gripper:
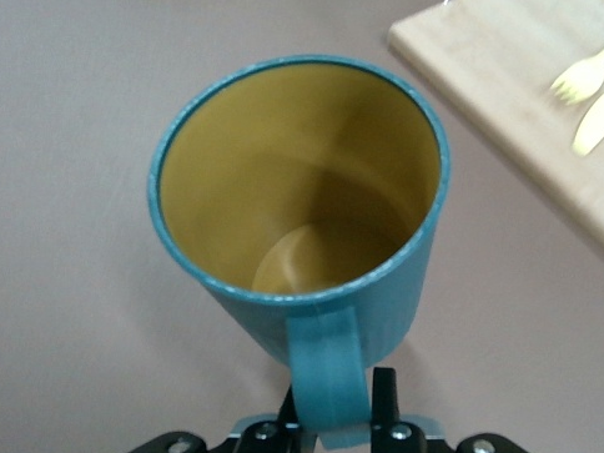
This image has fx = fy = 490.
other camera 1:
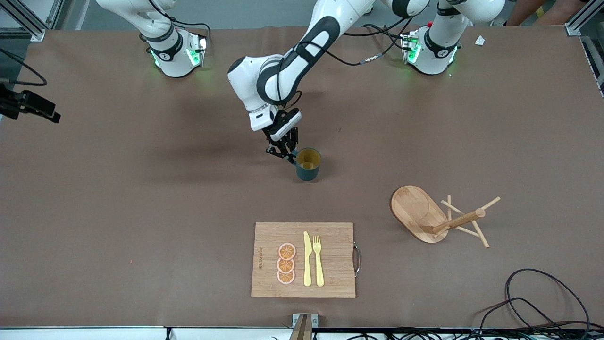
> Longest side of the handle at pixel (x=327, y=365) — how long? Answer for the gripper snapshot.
~2.9 cm
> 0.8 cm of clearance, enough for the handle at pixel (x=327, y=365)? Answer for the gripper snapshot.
no
